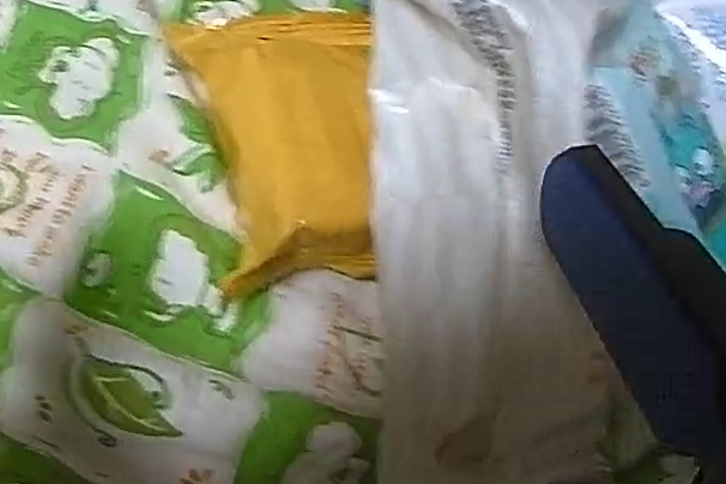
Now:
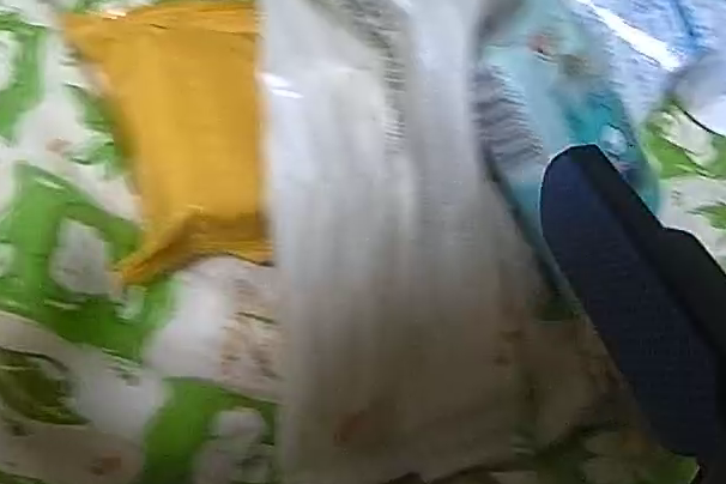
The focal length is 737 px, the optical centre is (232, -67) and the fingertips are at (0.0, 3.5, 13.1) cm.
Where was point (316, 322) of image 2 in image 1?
[420, 338]
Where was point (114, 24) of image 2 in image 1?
[216, 34]
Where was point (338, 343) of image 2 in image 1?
[441, 359]
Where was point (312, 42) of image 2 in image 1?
[424, 59]
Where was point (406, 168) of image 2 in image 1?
[514, 187]
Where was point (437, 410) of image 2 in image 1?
[533, 427]
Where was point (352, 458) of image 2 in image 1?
[448, 474]
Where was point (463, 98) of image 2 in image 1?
[577, 118]
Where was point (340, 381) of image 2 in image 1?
[442, 397]
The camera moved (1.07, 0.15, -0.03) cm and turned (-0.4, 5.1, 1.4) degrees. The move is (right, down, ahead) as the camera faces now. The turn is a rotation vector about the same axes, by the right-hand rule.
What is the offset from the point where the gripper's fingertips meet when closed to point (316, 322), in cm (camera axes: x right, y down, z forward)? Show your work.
In image 1: (420, 338)
Lens distortion: too large to triangulate
Depth ≈ 12.1 cm
Right of the camera ≈ 1.5 cm
Down from the camera ≈ 7.1 cm
Offset = (right, down, depth) - fingertips = (1.5, 7.1, 12.1) - (0.0, 3.5, 13.1) = (1.5, 3.6, -1.0) cm
If I closed now, would that point be between the fingertips? no
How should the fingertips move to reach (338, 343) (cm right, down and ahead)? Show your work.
In image 1: (441, 359)
Lens distortion: too large to triangulate
Depth ≈ 11.9 cm
Right of the camera ≈ 1.9 cm
Down from the camera ≈ 7.5 cm
Offset = (right, down, depth) - fingertips = (1.9, 7.5, 11.9) - (0.0, 3.5, 13.1) = (1.9, 4.0, -1.2) cm
If I closed now, would that point be between the fingertips? no
